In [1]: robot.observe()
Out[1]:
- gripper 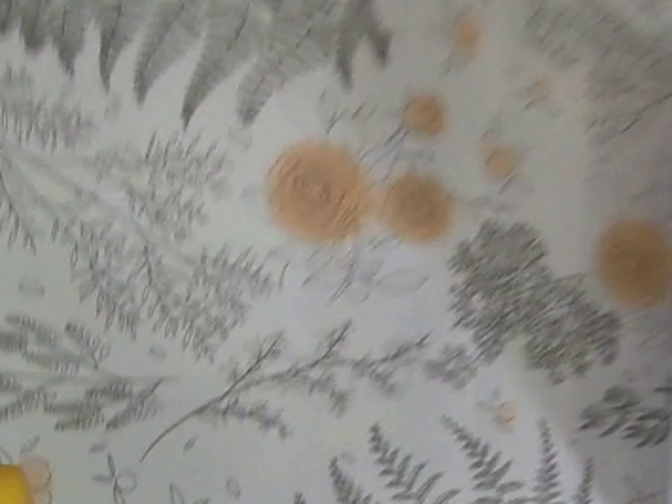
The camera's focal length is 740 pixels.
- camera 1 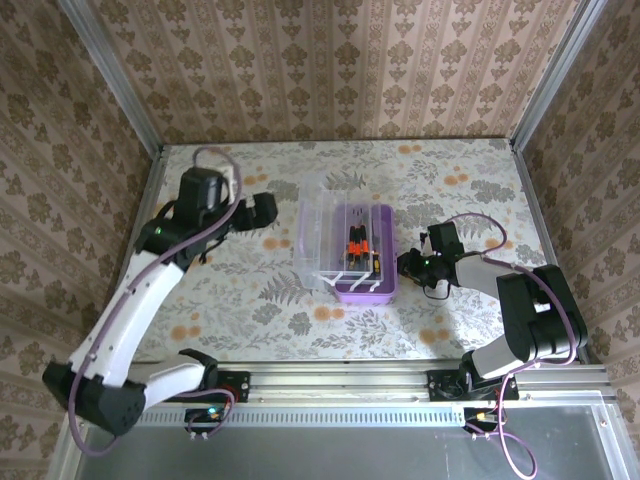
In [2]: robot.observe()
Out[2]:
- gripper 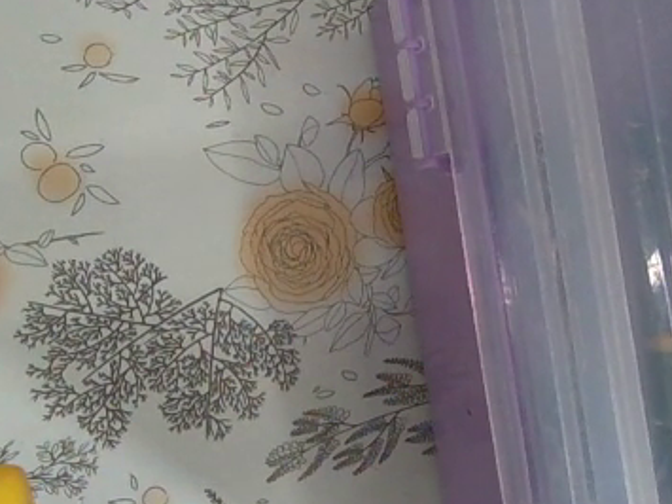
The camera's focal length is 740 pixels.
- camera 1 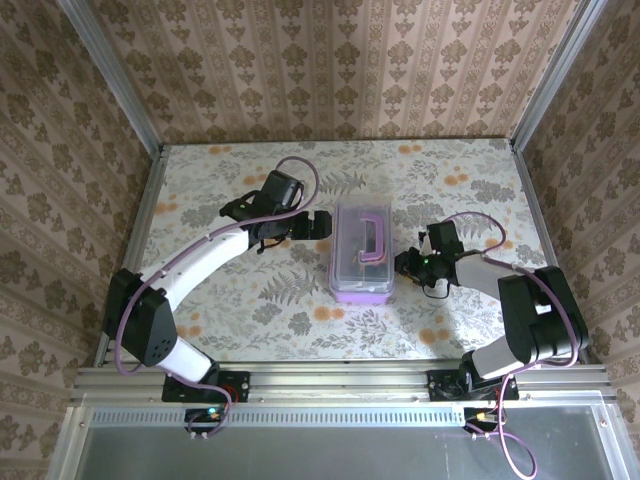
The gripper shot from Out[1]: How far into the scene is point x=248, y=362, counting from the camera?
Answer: 0.273 meters
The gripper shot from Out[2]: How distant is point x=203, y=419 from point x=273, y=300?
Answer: 0.044 meters
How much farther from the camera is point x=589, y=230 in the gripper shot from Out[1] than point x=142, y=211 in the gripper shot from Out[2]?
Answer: 0.079 meters
